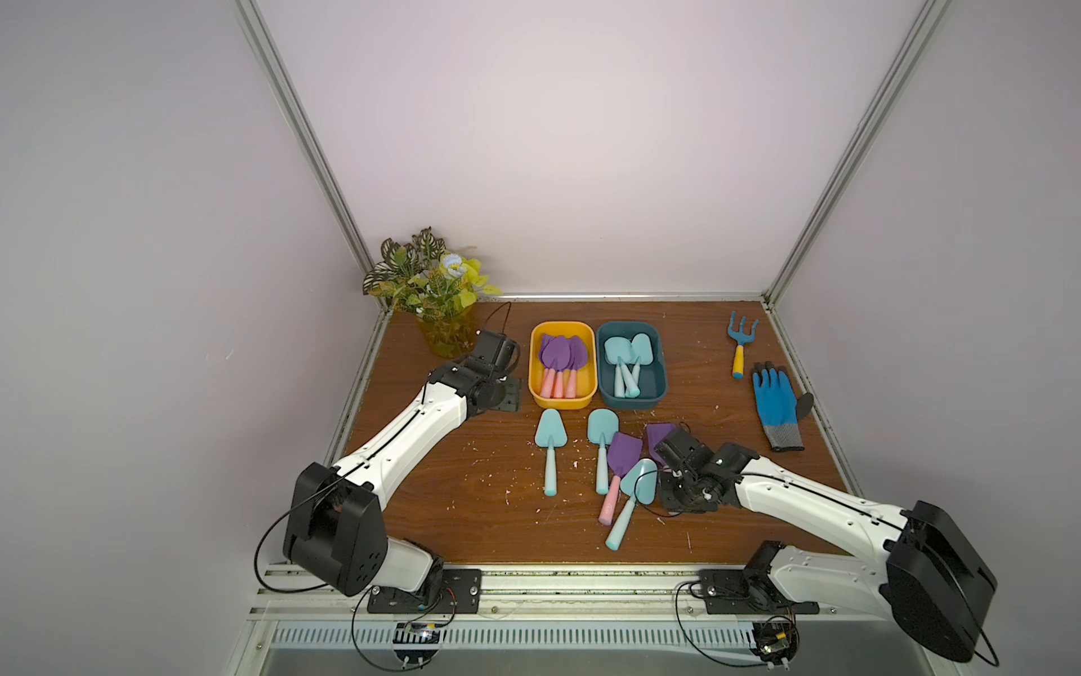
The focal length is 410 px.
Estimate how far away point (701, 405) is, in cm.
101.0
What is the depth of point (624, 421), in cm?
97.2
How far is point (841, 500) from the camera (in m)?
0.49
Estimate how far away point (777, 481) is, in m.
0.54
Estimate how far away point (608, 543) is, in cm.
78.3
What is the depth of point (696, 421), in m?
0.97
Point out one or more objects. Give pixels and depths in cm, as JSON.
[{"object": "dark teal storage box", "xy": [654, 382], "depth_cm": 102.7}, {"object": "teal shovel eleventh", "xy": [641, 343], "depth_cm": 108.9}, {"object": "purple shovel pink handle", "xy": [576, 350], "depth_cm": 109.0}, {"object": "blue grey garden glove", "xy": [781, 409], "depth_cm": 97.9}, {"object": "potted green plant vase", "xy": [442, 289], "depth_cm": 99.0}, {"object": "blue yellow garden rake", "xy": [741, 337], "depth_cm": 112.7}]
